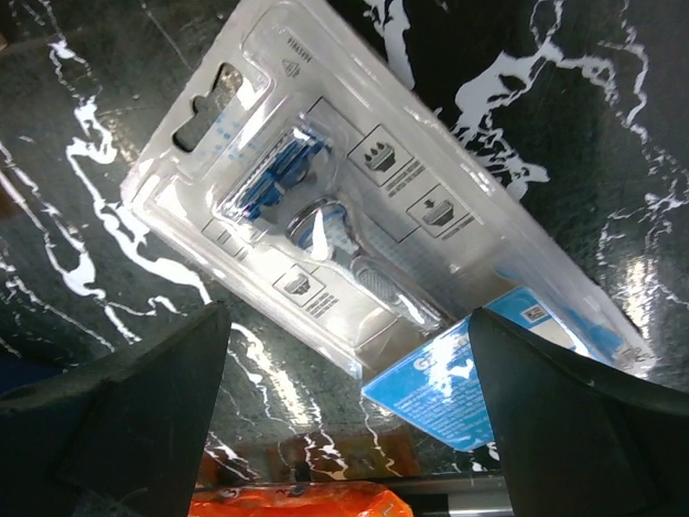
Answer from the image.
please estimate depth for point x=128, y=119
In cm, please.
14.5
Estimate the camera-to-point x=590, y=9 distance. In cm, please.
11.1
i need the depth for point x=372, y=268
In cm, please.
14.7
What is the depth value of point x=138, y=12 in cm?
12.5
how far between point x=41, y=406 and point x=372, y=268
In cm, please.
10.0
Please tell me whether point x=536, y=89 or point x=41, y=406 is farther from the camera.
point x=536, y=89
